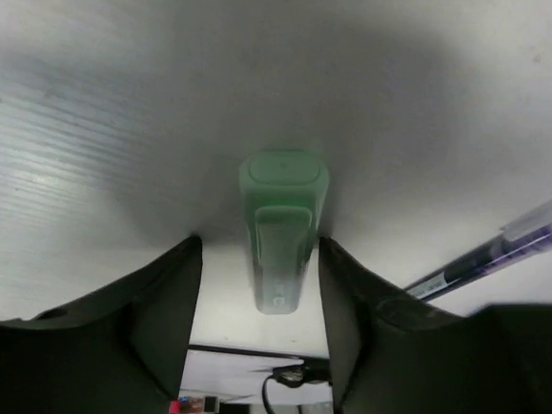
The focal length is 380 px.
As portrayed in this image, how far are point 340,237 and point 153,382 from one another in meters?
0.08

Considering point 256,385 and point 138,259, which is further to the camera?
point 256,385

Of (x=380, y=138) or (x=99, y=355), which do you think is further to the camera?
(x=380, y=138)

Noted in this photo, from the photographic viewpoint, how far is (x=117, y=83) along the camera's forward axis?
0.262 feet

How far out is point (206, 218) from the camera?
0.13 m

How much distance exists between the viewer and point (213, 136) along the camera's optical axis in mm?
95

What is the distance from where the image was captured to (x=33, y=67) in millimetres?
76

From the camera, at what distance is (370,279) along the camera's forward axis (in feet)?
0.32

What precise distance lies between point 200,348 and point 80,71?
287 mm

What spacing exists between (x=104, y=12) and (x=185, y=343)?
95 mm

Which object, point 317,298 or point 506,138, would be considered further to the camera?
point 317,298

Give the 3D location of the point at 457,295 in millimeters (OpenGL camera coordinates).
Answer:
(101, -49, -209)

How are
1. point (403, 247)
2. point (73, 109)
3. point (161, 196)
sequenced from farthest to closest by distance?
1. point (403, 247)
2. point (161, 196)
3. point (73, 109)

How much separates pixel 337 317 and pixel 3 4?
96 mm

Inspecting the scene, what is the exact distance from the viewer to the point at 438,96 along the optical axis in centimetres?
8.5

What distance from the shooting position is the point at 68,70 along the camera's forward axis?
76 mm

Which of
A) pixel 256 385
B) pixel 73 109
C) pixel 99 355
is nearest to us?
pixel 99 355

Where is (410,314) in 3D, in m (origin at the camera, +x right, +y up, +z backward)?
(0.026, -0.021, -0.072)

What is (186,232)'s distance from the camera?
14.0 cm

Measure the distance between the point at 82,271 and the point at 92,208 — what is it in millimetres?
63

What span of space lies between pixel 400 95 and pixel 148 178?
0.07 metres

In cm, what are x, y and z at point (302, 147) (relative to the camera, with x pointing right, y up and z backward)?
(0.7, 1.6, -9.9)

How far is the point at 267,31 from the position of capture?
0.07 m
